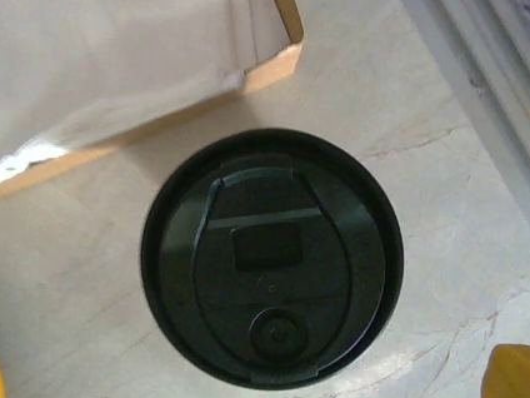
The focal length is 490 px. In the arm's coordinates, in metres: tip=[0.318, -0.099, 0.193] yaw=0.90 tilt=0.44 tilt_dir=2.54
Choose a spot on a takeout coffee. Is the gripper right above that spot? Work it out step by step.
Takeout coffee: pixel (270, 258)
Spot straight below the gripper: (246, 300)
Offset right in the picture ≈ 0.007 m
Offset up in the picture ≈ 0.013 m
Picture right, in the arm's axes = (cos(yaw), sin(yaw)) = (cos(0.90), sin(0.90)) = (0.622, 0.783)
Picture up, in the arm's axes = (-sin(yaw), cos(yaw)) = (-0.783, 0.622)
Move = offset right × picture right + offset up × picture up = 0.007 × (0.622, 0.783) + 0.013 × (-0.783, 0.622) = (-0.006, 0.014) m
New position = tip + move = (0.318, -0.099) + (-0.006, 0.014) = (0.312, -0.085) m
Distance to move = √((-0.006)² + 0.014²) = 0.015 m
Lined up (within 0.02 m)? 0.015 < 0.02, so yes
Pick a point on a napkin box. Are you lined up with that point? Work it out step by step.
Napkin box: pixel (28, 29)
Spot straight below the gripper: (246, 300)
Offset right in the picture ≈ -0.110 m
Offset up in the picture ≈ 0.116 m
Picture right, in the arm's axes = (cos(yaw), sin(yaw)) = (cos(0.90), sin(0.90)) = (0.622, 0.783)
Picture up, in the arm's axes = (-sin(yaw), cos(yaw)) = (-0.783, 0.622)
Move = offset right × picture right + offset up × picture up = -0.110 × (0.622, 0.783) + 0.116 × (-0.783, 0.622) = (-0.159, -0.014) m
New position = tip + move = (0.318, -0.099) + (-0.159, -0.014) = (0.159, -0.113) m
Distance to move = √((-0.159)² + (-0.014)²) = 0.160 m
Lined up (within 0.02 m)? 0.160 ≥ 0.02, so no
